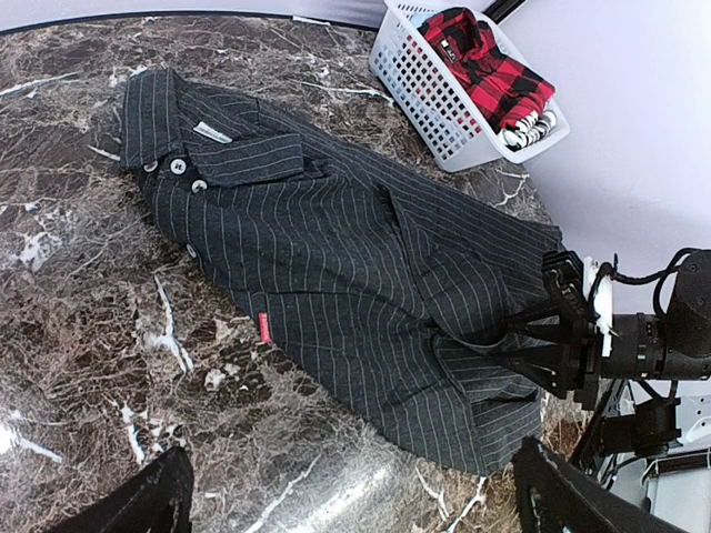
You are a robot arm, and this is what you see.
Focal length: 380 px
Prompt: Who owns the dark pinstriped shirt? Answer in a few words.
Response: Can't tell from the photo.

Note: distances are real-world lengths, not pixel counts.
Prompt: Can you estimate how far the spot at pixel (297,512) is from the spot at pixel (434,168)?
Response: 40.6 centimeters.

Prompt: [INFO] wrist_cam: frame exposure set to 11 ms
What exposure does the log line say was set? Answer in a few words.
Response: 11 ms

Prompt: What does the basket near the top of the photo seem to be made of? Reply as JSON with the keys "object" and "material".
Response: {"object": "basket", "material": "plastic"}

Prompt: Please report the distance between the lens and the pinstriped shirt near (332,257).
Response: 27.3 centimeters.

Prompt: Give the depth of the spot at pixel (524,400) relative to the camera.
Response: 36.5 centimeters.

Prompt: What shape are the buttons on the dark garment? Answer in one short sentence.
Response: The buttons are round.

